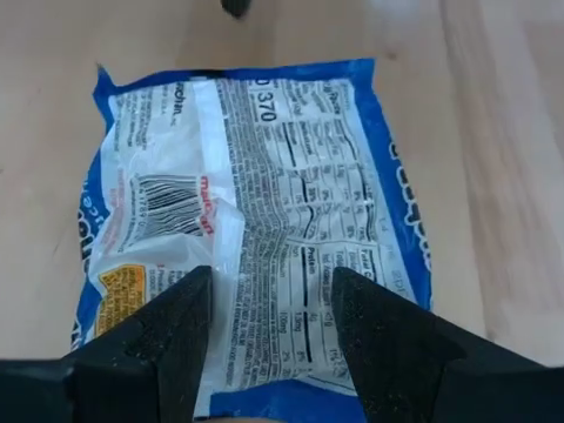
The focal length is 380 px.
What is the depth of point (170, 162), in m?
0.135
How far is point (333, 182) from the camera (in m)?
0.132
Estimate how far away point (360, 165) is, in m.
0.135
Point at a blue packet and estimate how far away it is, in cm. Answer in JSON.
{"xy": [255, 223], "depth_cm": 12.3}
